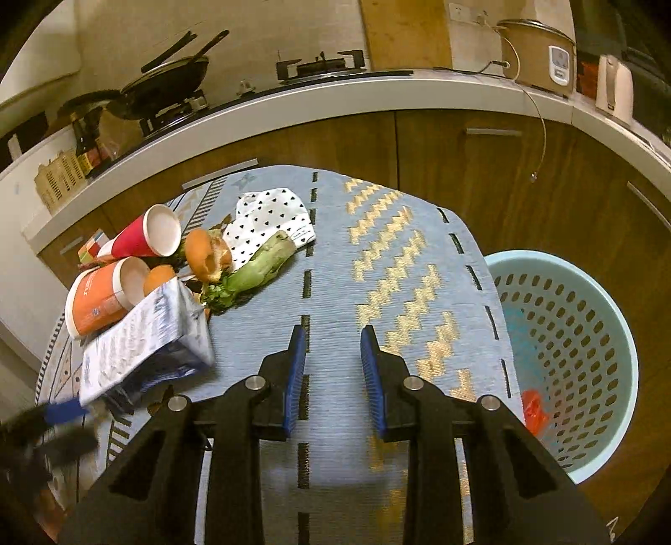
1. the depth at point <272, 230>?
22cm, roughly.
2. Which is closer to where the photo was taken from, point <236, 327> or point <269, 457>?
That's point <269, 457>.
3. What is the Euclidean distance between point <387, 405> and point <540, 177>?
approx 66cm
